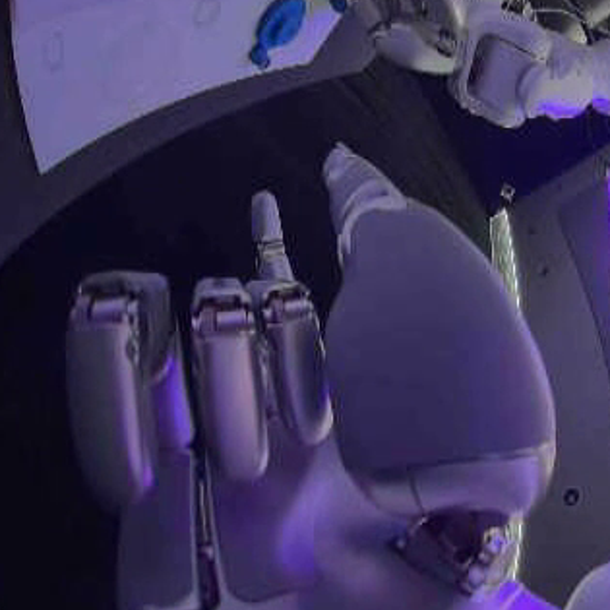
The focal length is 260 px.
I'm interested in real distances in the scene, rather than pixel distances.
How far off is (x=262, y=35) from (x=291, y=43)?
0.09m

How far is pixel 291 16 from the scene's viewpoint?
195 millimetres

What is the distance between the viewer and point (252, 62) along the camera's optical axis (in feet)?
0.78

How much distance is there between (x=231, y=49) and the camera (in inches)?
8.04

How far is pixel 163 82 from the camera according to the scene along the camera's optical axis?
6.88 inches

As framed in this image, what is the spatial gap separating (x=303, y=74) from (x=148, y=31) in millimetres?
353

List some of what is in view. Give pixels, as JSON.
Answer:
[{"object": "board", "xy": [113, 80]}]

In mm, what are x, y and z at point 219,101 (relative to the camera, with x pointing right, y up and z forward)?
(-119, 209, 292)

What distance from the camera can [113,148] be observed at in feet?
0.65

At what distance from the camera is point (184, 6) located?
0.408 feet

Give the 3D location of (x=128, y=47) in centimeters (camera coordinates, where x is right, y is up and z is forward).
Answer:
(-12.6, 13.0, 11.8)

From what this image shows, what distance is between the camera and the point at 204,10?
0.459 ft

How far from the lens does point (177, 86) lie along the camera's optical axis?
7.57 inches
